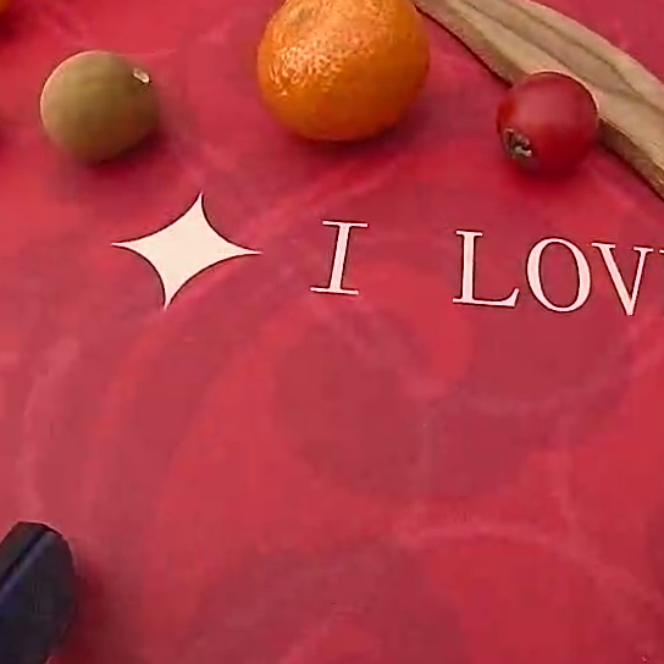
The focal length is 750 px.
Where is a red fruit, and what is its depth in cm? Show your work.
Pixel: (548, 117)
Edges: (512, 87), (582, 157)
Size in the image = √((582 − 512)² + (157 − 87)²) = 99 px
True size ≈ 2.0 cm
Depth = focal length × true size ÷ size in the image = 750 × 2.0 ÷ 99 = 15.2 cm
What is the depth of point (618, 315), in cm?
13.9
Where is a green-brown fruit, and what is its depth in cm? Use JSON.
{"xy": [101, 106], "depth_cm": 14.6}
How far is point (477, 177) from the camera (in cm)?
15.9
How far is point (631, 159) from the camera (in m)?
0.158
